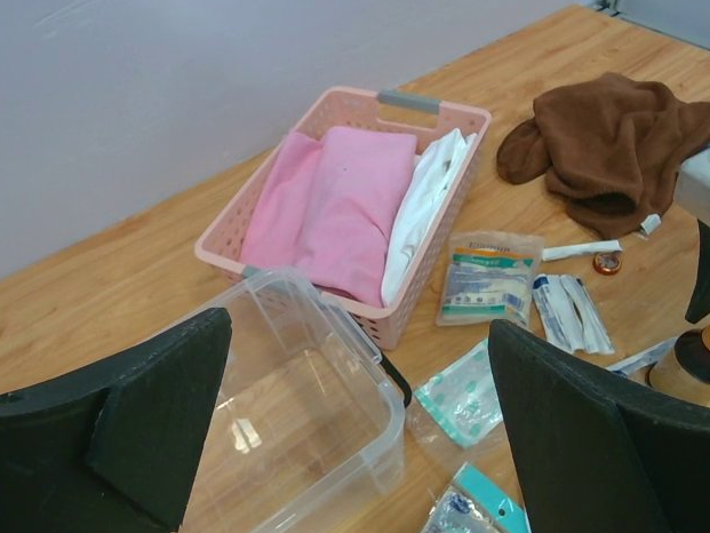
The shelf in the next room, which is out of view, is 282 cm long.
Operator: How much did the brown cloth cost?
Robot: I can't tell the price of the brown cloth from a photo.
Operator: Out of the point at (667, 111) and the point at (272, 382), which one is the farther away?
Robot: The point at (667, 111)
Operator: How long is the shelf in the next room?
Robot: The shelf in the next room is 282 cm long.
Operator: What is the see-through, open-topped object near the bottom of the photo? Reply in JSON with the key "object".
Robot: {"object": "clear plastic bin"}
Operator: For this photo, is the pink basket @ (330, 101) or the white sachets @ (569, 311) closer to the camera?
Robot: The white sachets
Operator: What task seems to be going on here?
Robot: It looks like small packets and folded cloths are being sorted into containers.
